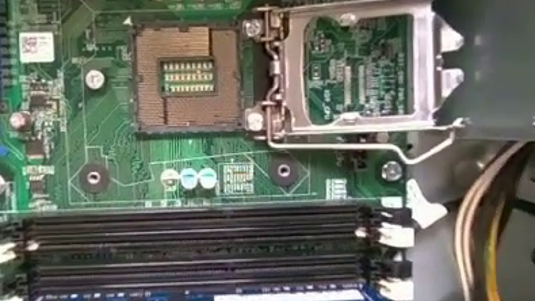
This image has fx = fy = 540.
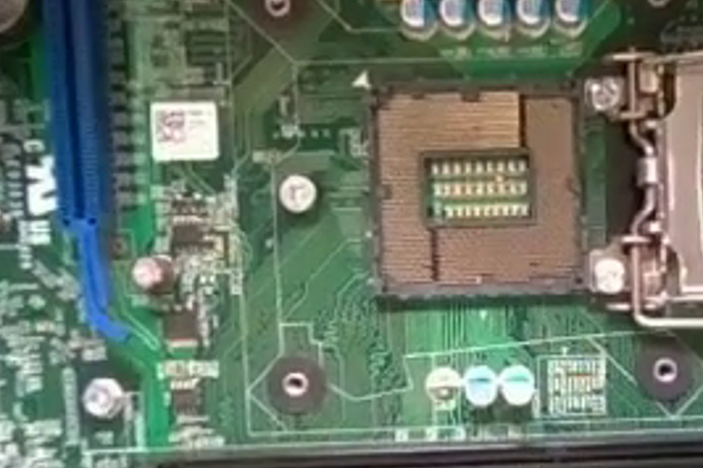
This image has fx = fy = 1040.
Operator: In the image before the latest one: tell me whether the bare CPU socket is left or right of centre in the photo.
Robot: Left.
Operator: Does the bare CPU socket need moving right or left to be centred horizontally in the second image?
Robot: Left.
